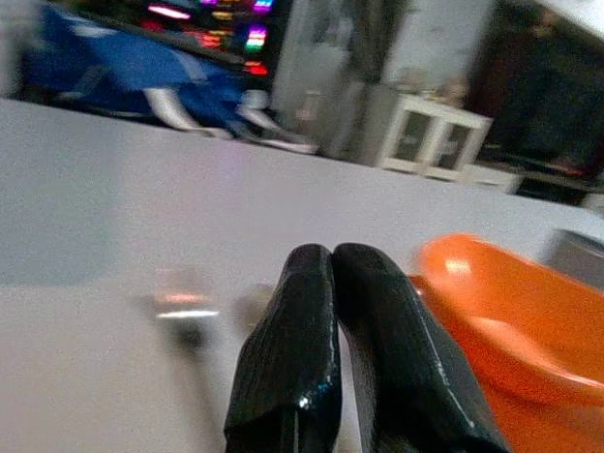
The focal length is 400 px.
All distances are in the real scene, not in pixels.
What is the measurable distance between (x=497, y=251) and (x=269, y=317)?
317 millimetres

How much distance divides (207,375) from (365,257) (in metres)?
0.144

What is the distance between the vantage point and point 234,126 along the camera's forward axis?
0.785 meters

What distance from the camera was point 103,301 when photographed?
0.225 metres

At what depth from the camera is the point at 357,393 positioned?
78 mm

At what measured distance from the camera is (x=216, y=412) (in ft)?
0.595

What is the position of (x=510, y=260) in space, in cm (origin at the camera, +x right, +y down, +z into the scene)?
(17.9, 3.0, 33.4)

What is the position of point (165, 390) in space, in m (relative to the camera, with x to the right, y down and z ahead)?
(-0.065, 0.077, 0.185)

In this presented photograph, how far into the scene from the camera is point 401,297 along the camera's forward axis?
72mm

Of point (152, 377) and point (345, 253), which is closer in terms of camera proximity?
point (345, 253)

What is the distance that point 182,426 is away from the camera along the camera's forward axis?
0.561 feet

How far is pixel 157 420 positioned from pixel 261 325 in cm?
12.9

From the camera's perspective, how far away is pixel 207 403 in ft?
0.606

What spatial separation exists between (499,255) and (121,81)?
1.969ft

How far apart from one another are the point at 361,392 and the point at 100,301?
19.7 cm

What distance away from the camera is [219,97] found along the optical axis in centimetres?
79.9

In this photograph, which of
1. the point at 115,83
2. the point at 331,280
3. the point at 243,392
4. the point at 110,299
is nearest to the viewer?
the point at 243,392

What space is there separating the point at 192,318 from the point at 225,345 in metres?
0.027

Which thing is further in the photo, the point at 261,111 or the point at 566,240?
the point at 261,111

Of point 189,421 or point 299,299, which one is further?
point 189,421

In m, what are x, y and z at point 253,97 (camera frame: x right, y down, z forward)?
(-0.114, -0.302, 0.915)

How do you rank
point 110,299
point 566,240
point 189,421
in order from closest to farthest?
point 189,421
point 110,299
point 566,240

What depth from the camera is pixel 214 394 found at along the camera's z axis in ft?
0.623
